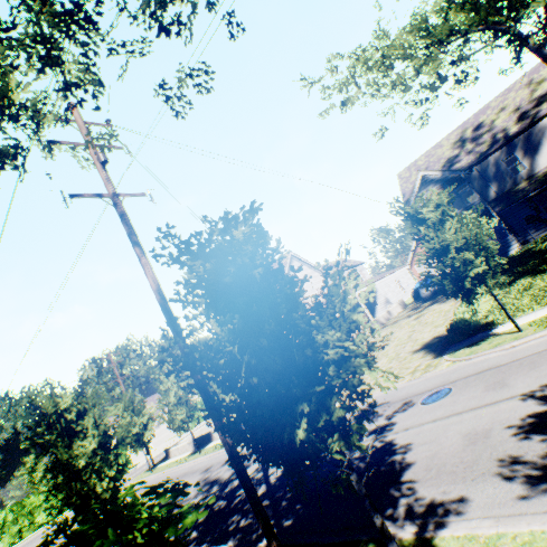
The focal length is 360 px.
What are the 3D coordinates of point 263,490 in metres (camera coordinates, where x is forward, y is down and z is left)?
(12.95, 7.32, 0.40)

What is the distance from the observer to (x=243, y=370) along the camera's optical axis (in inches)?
208

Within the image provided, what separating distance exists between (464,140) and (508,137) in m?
4.40

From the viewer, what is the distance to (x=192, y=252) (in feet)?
21.6

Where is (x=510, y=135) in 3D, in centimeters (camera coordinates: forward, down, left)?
(2608, -1013, -1717)

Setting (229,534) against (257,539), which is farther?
(229,534)

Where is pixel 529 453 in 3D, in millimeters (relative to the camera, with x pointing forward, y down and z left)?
(7091, 3229, -4637)

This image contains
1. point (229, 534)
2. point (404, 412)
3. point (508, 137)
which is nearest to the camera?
point (229, 534)

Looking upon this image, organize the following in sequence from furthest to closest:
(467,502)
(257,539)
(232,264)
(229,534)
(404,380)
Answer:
(404,380)
(229,534)
(257,539)
(467,502)
(232,264)

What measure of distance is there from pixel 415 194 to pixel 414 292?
14.6 metres

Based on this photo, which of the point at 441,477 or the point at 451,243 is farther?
the point at 451,243

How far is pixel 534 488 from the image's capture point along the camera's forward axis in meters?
6.23

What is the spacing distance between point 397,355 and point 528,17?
16.7 metres

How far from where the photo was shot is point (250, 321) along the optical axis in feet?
18.0

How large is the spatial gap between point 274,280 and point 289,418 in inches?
82.2

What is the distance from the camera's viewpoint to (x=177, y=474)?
82.5 ft

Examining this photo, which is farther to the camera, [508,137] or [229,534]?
[508,137]

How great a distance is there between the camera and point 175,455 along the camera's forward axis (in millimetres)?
34586

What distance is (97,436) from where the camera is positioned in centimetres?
1364

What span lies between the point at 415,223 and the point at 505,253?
647 inches

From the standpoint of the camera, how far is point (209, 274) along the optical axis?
17.3 ft

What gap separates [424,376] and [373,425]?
3.61 m

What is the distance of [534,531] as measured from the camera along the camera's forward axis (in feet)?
17.4
